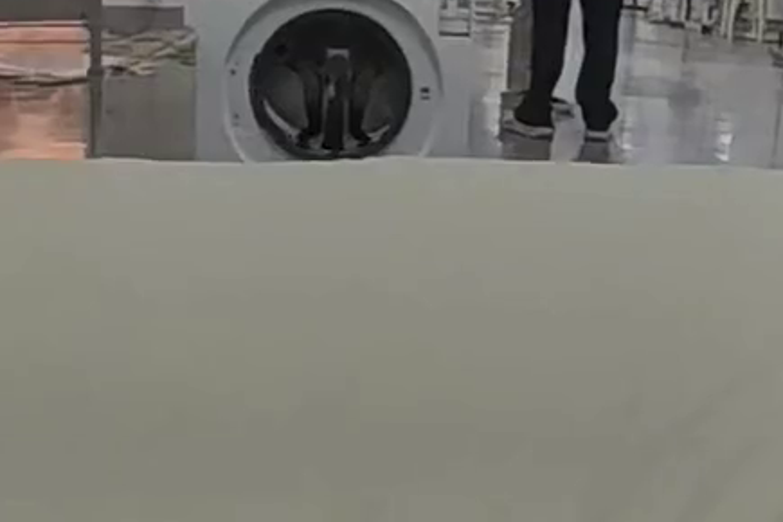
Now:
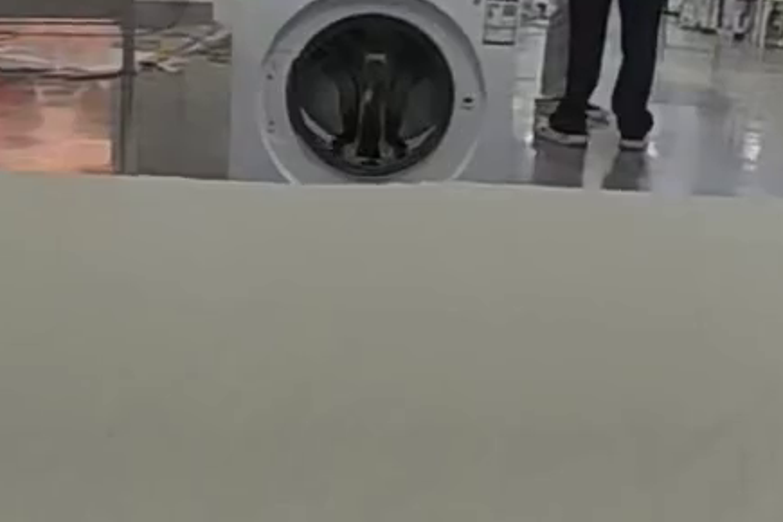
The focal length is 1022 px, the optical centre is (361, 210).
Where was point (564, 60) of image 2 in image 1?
[528, 54]
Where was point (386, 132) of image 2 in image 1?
[348, 125]
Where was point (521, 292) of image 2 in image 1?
[449, 248]
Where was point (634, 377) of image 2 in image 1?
[547, 316]
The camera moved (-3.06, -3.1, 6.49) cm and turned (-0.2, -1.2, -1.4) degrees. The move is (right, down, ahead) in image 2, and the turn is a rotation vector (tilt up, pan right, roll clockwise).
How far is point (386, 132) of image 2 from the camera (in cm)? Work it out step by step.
Match in image 1: (348, 125)
Lens distortion: small
Corrected for the turn = (348, 125) rotated by (0.2, 1.2, 1.4) degrees = (372, 121)
Parallax in x = 372 - 386 = -14 px
Pixels from centre = 372 - 361 = 11 px
Depth = (focal length × move right - pixels from centre × move ahead) / parallax = (1022 × (-3.06) - 11 × 6.49) / (-14) = (-3127.32 - 71.39) / (-14) = -3198.71 / (-14) = 228.5 cm
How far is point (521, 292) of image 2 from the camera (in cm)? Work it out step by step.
Match in image 1: (449, 248)
Lens distortion: small
Corrected for the turn = (449, 248) rotated by (0.2, 1.2, 1.4) degrees = (470, 247)
Parallax in x = 470 - 521 = -51 px
Pixels from centre = 470 - 361 = 109 px
Depth = (focal length × move right - pixels from centre × move ahead) / parallax = (1022 × (-3.06) - 109 × 6.49) / (-51) = (-3127.32 - 707.41) / (-51) = -3834.73 / (-51) = 75.2 cm
